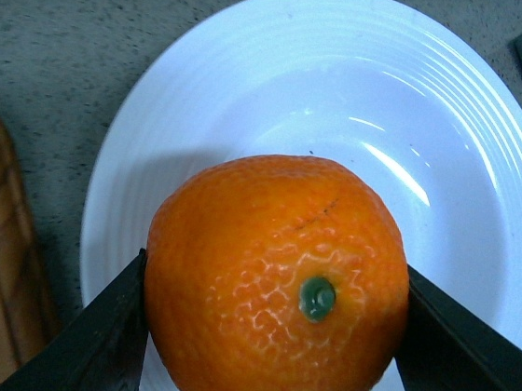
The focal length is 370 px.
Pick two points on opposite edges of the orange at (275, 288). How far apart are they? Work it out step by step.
Physical size ≈ 5.9 cm
Opposite edges: (144, 288), (407, 288)
Size in the image = 407 - 144 = 263 px
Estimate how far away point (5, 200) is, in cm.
13.1
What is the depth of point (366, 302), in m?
0.076
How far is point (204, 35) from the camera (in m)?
0.140
